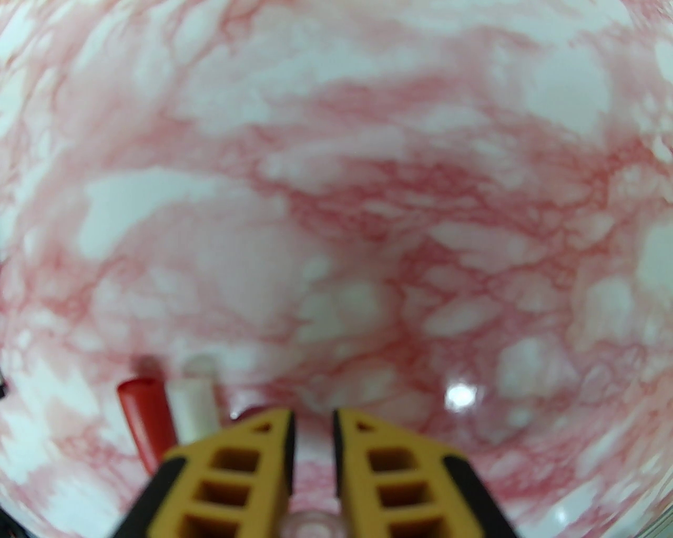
**How far laterally do the gripper fingers have to travel to be aligned with the red cap located at (141, 395)? Reply in plain English.**
0.061 m left, approximately.

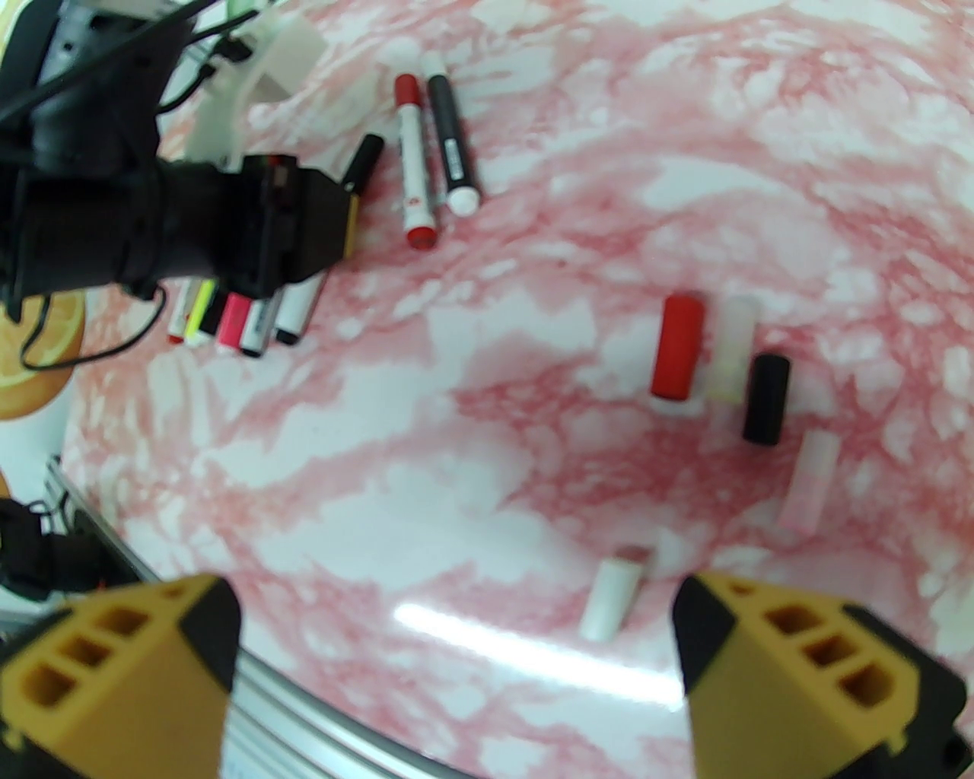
**How far laterally do the gripper fingers have to travel to be aligned with the red-capped marker located at (417, 212)? Reply in plain English.**
0.023 m left, approximately.

